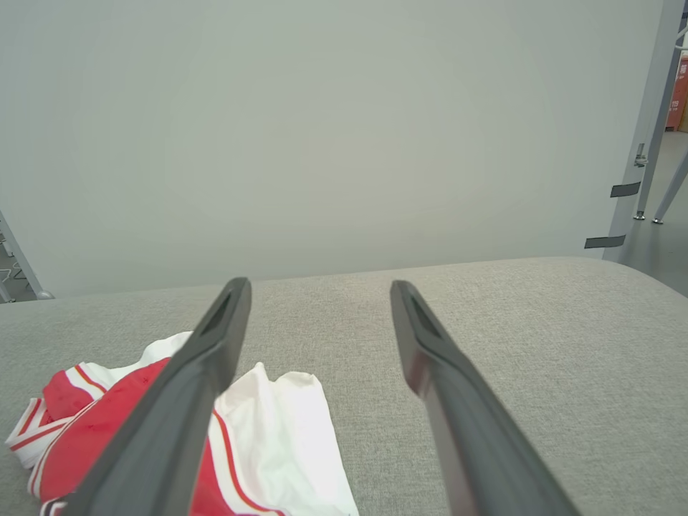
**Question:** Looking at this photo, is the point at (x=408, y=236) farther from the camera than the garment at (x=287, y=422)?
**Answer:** yes

